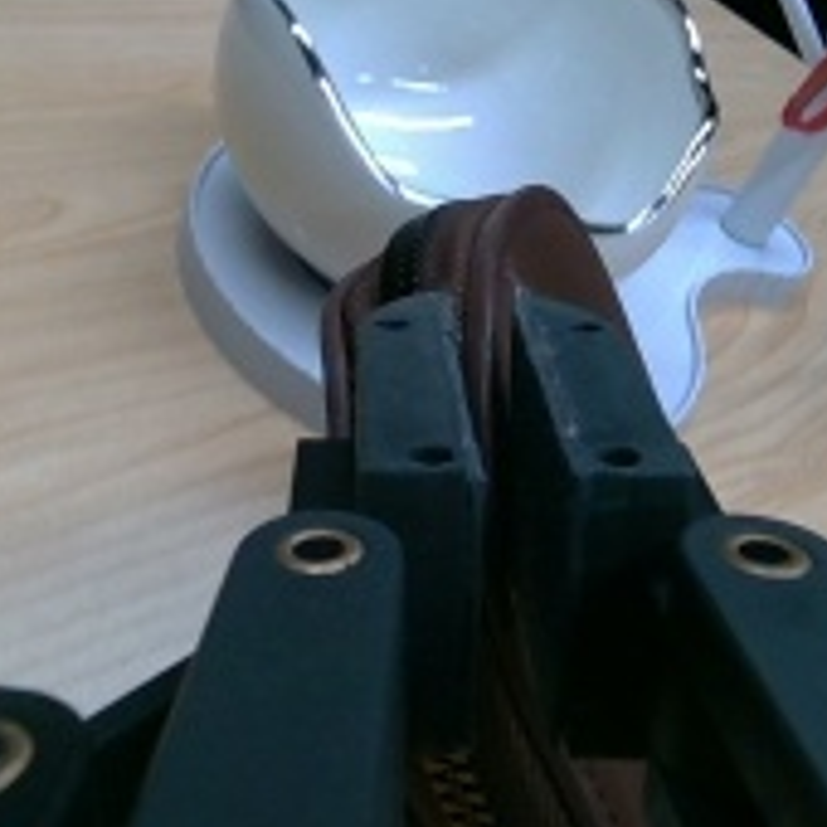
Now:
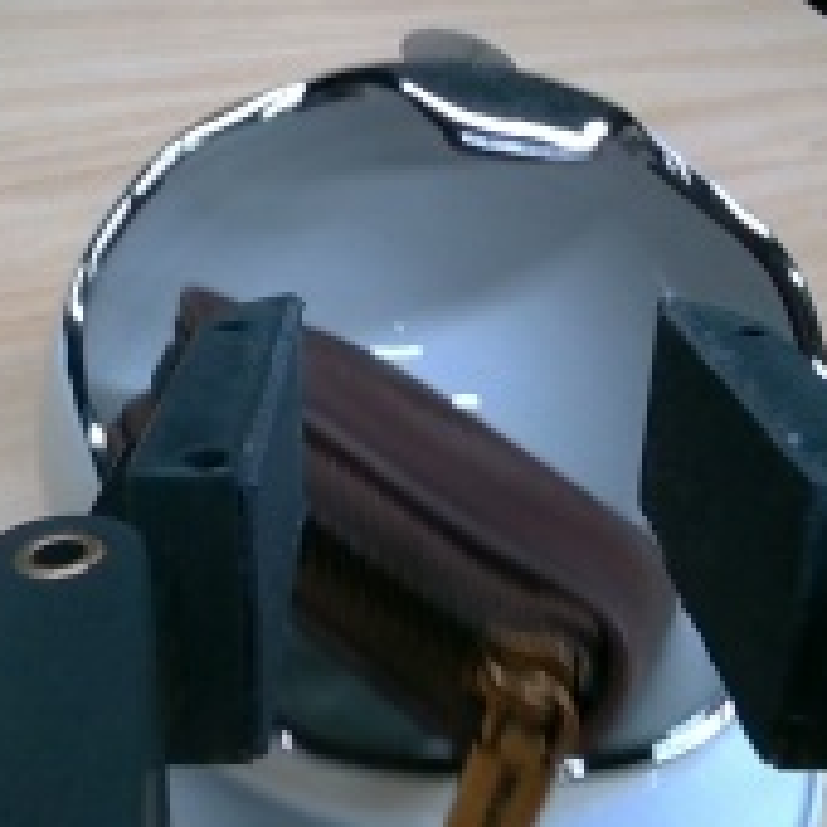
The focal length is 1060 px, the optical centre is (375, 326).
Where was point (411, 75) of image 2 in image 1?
out of view
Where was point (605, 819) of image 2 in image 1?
hidden
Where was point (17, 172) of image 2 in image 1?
[101, 7]
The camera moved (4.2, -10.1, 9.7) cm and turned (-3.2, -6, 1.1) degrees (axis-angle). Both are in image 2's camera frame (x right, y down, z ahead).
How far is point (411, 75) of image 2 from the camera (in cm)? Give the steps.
Same point in image 1: out of view, so can't triangulate
Estimated depth ≈ 17.6 cm
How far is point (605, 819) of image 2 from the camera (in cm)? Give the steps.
Same point in image 1: hidden, so can't triangulate
Estimated depth ≈ 20.4 cm
